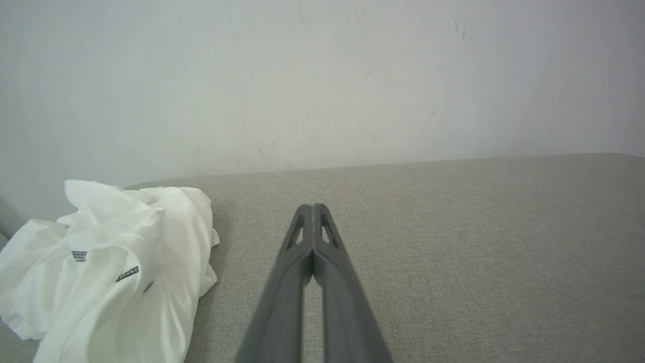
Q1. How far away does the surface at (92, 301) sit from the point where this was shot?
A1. About 15.3 centimeters

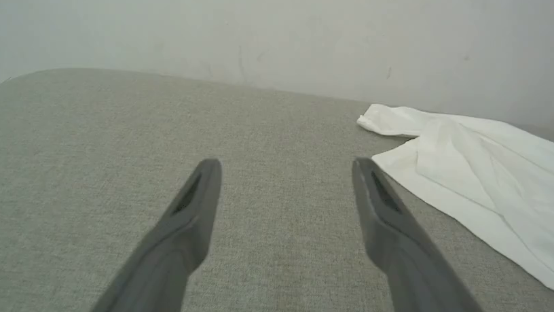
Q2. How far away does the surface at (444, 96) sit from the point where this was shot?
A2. About 59.9 centimeters

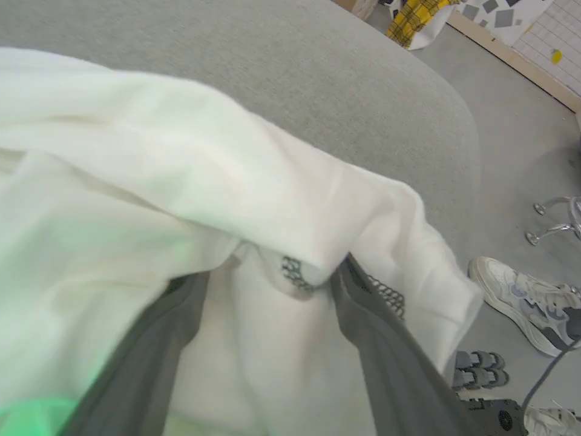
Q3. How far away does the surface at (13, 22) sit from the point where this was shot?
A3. About 15.9 centimeters

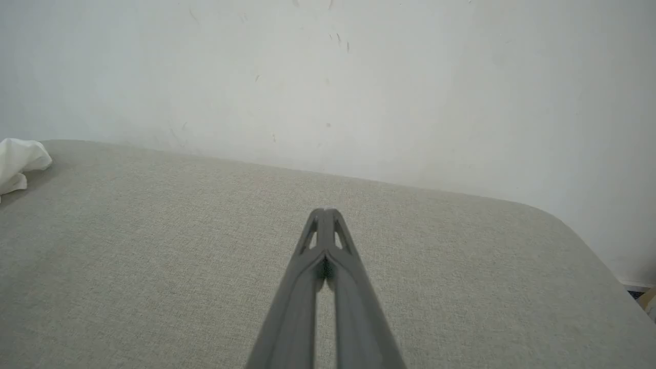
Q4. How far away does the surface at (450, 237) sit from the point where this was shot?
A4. About 32.6 centimeters

